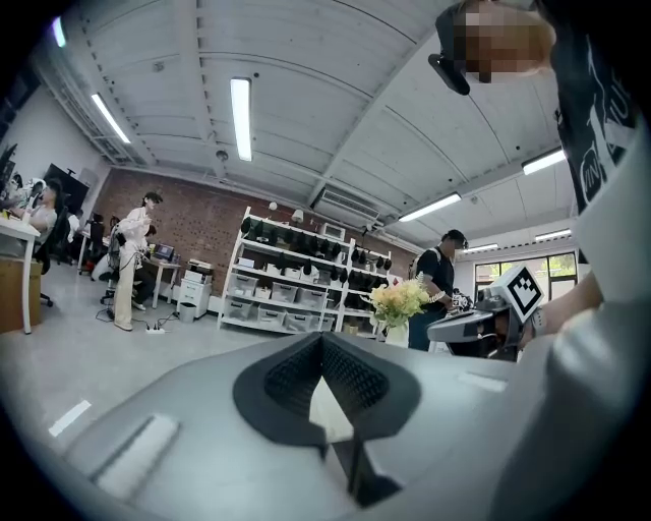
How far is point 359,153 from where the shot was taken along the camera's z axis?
6.581 ft

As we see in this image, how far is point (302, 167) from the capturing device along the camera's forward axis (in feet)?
8.283

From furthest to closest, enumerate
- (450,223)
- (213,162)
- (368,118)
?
1. (450,223)
2. (213,162)
3. (368,118)

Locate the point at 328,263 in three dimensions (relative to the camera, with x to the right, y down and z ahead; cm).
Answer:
(13.5, 10.5, 277.9)

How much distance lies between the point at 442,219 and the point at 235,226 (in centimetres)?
464.5

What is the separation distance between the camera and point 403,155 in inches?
71.59

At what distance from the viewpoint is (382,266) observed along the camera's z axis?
3.249 m

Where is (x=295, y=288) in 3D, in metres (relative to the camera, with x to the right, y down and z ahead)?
(-0.434, 0.540, 2.597)

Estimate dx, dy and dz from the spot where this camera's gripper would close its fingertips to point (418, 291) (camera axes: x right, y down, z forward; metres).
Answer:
(0.267, 0.043, 0.273)

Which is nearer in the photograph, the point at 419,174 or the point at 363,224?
the point at 419,174

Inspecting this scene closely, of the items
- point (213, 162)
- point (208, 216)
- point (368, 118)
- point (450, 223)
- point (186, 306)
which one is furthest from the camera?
point (450, 223)

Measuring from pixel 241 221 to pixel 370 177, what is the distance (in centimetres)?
265.7

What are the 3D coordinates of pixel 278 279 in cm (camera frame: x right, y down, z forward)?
(-78.8, 41.1, 277.7)

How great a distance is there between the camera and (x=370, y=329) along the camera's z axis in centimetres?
327.5

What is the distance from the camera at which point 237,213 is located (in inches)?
115.36

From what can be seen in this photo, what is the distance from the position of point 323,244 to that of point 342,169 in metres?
1.382

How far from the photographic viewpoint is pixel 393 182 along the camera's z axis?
2.437 metres

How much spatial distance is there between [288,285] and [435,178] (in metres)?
3.088

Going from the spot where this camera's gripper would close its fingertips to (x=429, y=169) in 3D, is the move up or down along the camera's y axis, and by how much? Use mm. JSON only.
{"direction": "up", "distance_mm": 1422}

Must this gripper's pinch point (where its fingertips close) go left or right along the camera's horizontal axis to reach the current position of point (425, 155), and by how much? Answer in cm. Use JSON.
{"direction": "right", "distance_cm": 148.0}

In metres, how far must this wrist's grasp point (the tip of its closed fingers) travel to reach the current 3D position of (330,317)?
2.808

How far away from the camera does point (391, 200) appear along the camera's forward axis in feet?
9.807

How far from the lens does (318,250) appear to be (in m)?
2.824

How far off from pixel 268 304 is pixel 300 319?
2.064ft

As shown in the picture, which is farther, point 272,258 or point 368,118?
point 272,258

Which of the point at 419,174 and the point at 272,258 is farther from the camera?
the point at 272,258

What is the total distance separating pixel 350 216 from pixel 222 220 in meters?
2.773
